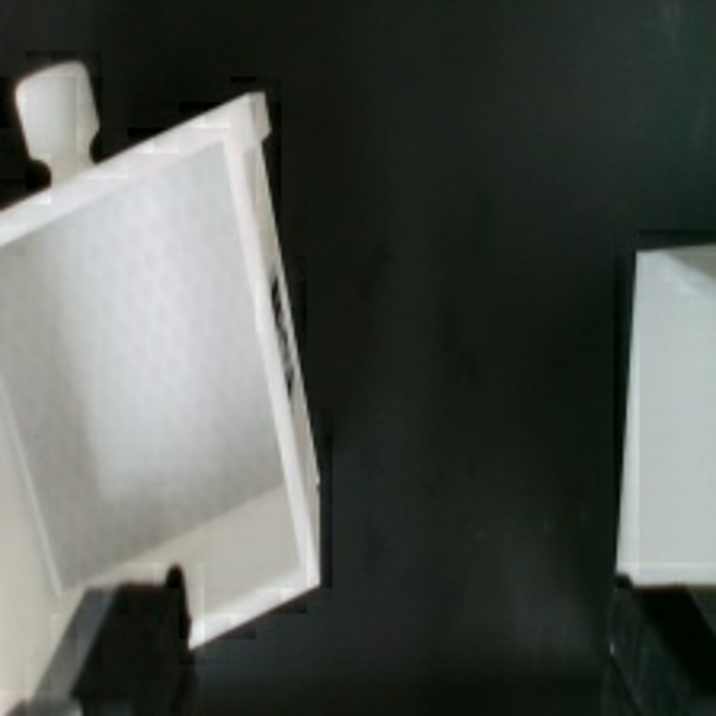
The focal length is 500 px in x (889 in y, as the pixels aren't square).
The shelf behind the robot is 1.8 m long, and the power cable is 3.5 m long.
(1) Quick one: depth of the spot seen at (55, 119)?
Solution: Approximately 14.2 cm
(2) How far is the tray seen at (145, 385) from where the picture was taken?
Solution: Approximately 18.3 cm
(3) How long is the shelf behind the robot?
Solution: 1.8 m
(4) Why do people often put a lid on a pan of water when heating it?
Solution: A lid traps heat, so the water boils sooner.
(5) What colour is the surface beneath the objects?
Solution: The surface is black.
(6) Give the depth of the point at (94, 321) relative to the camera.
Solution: Approximately 17.8 cm
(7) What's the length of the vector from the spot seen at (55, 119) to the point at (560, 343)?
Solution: Approximately 17.5 cm
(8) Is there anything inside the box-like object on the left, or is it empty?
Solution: It looks empty.
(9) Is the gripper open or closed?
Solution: The gripper is open, with its two dark fingers set wide apart.
